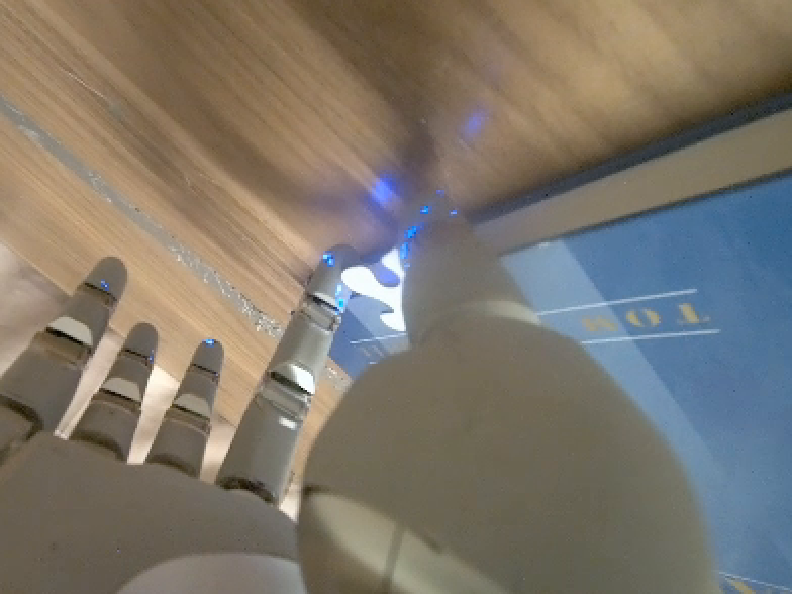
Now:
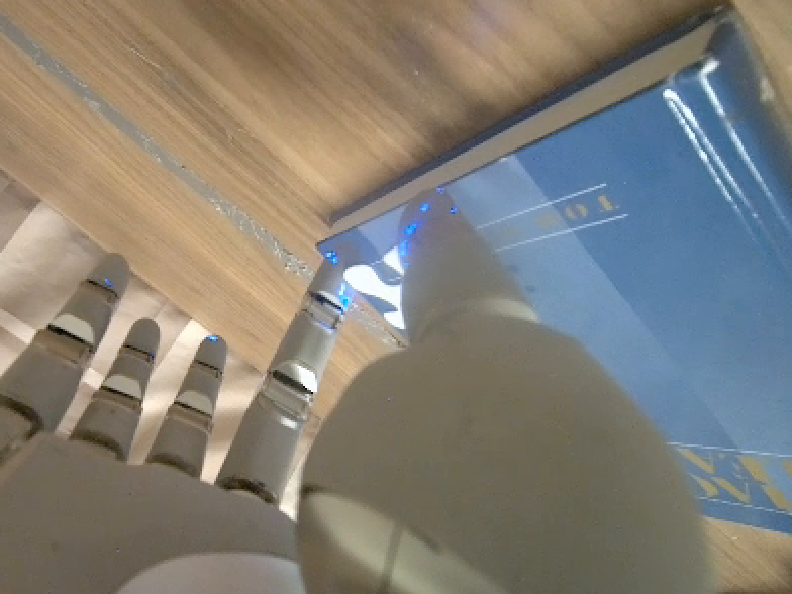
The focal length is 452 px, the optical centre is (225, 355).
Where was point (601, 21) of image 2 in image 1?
[693, 65]
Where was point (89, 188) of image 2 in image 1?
[37, 225]
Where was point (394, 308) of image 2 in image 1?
hidden
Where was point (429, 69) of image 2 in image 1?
[438, 117]
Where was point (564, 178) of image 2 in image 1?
[630, 275]
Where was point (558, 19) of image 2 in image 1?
[629, 60]
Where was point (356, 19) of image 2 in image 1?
[344, 48]
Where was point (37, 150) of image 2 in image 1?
out of view
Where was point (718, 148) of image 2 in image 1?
out of view
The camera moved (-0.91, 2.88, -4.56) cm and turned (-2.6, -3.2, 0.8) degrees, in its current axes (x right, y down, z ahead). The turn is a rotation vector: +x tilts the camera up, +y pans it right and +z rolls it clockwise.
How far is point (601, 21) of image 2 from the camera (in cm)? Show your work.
Match in image 1: (693, 65)
Lens distortion: small, but non-square pixels can throw off triangulation
Depth by eye ≈ 12.7 cm
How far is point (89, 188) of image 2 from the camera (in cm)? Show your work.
Match in image 1: (37, 225)
Lens distortion: small, but non-square pixels can throw off triangulation
Depth by eye ≈ 42.0 cm
